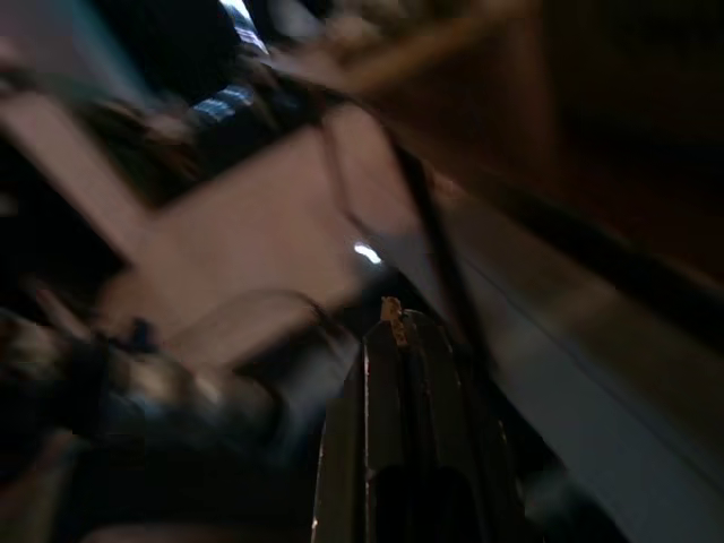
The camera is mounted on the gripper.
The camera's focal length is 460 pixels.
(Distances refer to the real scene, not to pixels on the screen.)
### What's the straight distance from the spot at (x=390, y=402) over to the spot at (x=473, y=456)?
About 1.6 cm.

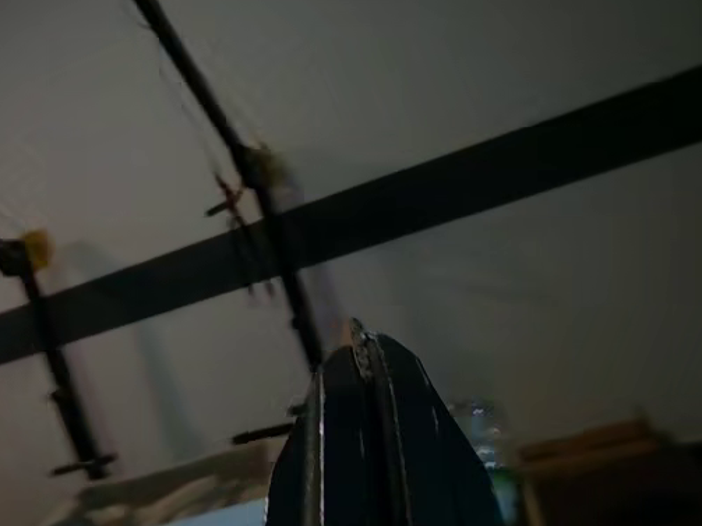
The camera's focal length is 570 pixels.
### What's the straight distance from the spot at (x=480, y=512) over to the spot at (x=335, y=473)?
About 1.9 cm.

